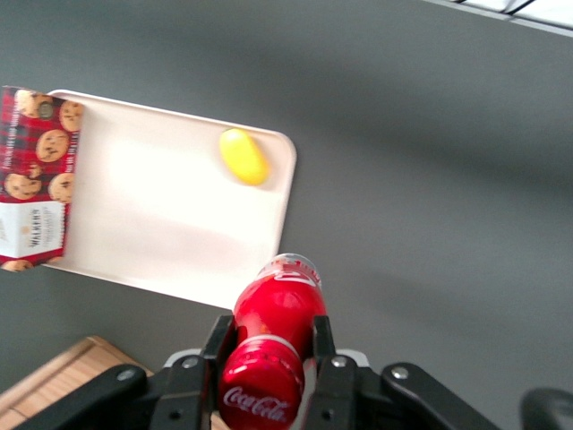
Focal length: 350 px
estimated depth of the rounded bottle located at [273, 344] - 11.7 cm
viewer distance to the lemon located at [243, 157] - 44.6 cm
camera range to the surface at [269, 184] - 49.5 cm
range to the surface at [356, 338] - 51.7 cm
